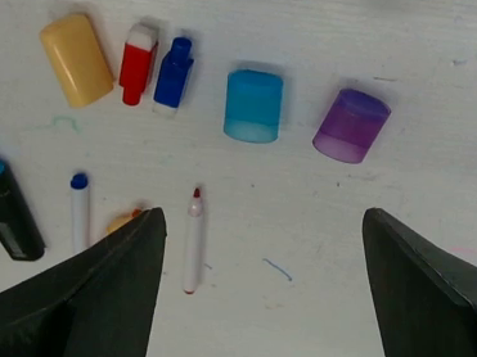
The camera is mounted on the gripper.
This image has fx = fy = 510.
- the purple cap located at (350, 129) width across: 2.4 cm
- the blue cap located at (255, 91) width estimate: 2.5 cm
